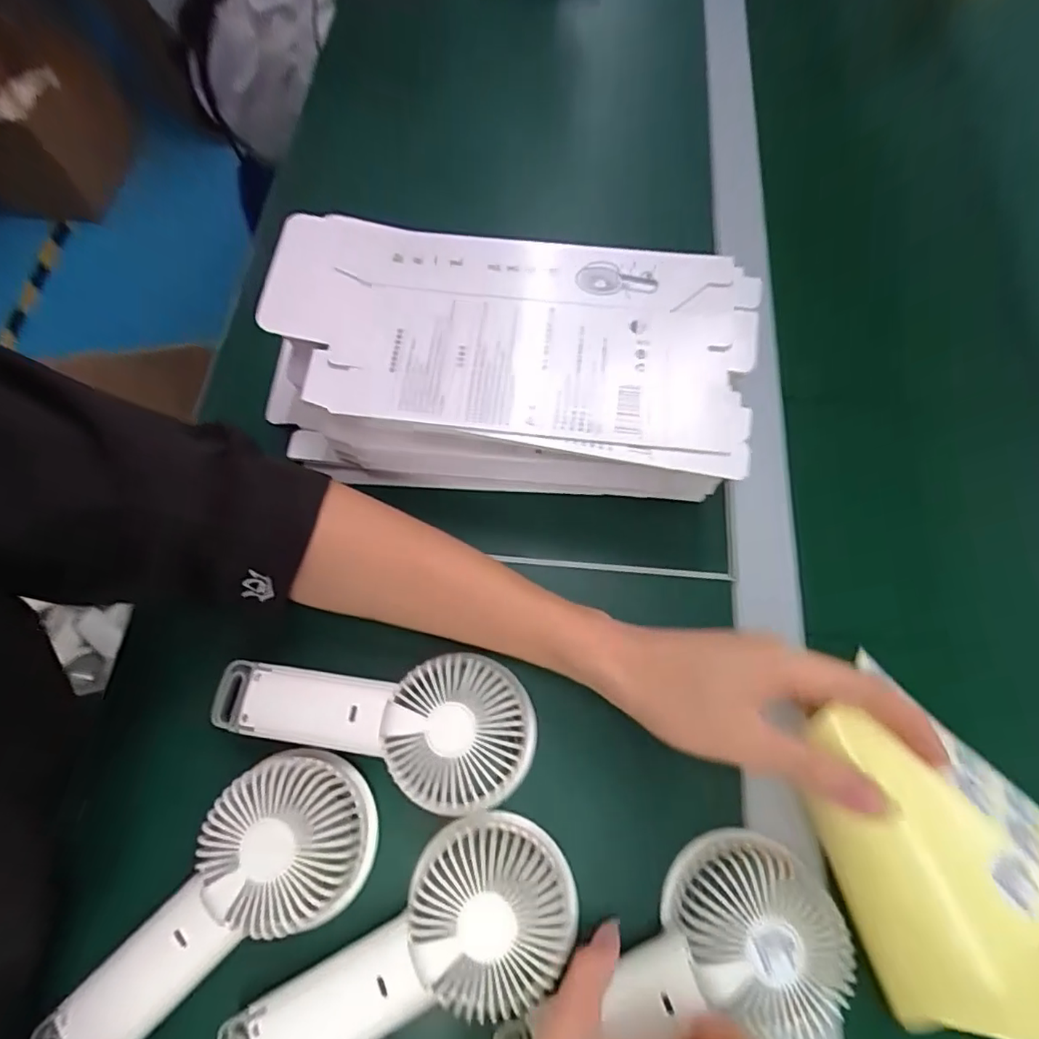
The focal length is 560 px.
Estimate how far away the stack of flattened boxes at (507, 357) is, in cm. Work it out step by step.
Opposite edges: (255, 313), (753, 366)
Real span ≈ 34.3 cm
Span in the image = √((753 - 255)² + (366 - 313)²) = 501 px
Distance from the camera = focal length × real span / span in the image = 560 × 34.3 / 501 = 38.3 cm
